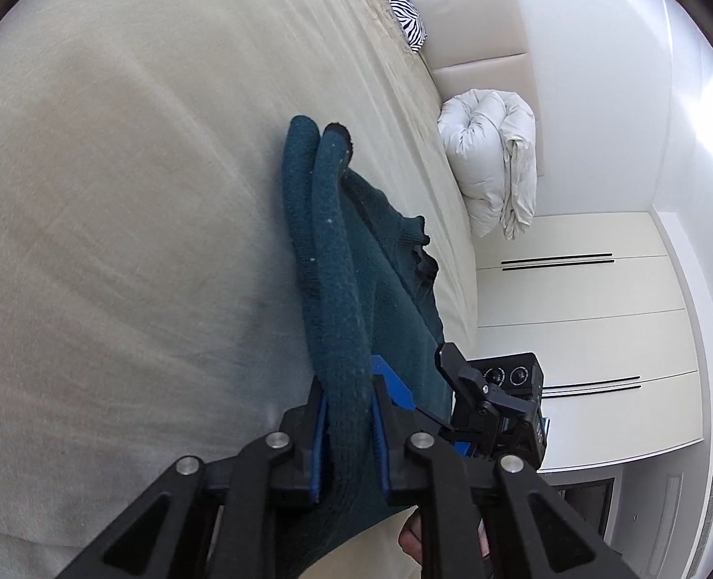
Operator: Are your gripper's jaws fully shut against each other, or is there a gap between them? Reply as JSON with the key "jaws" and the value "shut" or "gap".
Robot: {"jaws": "gap"}
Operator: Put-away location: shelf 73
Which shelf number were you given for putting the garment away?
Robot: Shelf 73
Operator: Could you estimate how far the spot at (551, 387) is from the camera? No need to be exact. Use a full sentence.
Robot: The scene depth at the spot at (551, 387) is 1.53 meters.
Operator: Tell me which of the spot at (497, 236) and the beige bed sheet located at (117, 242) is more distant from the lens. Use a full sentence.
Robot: Of the spot at (497, 236) and the beige bed sheet located at (117, 242), the one with the larger depth is the spot at (497, 236).
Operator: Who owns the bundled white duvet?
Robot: I can't tell from the photo who owns the duvet.
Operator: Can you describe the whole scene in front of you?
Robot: I'm looking at a bedroom that appears turned on its side, with a dark teal knitted garment lying on a bed with a beige sheet. My black gripper with blue pads is at the garment, and another black device with a hand near it is on the far side. Beyond the bed are a bundled white duvet and white cupboards with dark handles.
